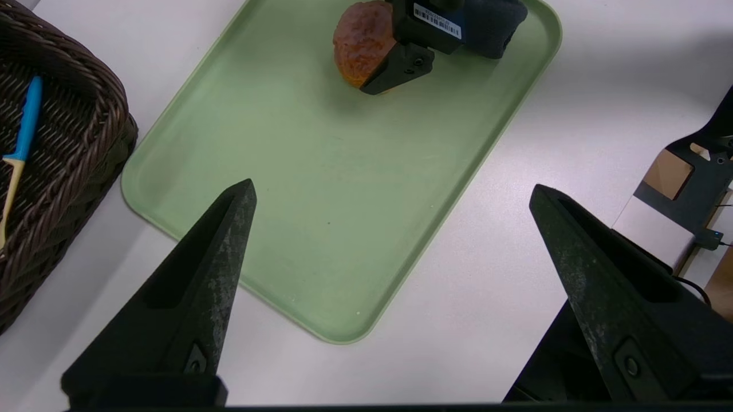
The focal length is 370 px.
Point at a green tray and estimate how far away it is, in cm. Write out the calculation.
Pixel: (359, 162)
Edges: (225, 30), (461, 191)
Size in the image = √((461 - 225)² + (191 - 30)²) = 286 px
Real size ≈ 27.4 cm
Depth = focal length × real size / size in the image = 370 × 27.4 / 286 = 35.4 cm
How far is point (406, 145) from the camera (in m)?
0.35
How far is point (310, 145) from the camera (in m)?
0.35
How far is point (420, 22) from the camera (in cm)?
23.0
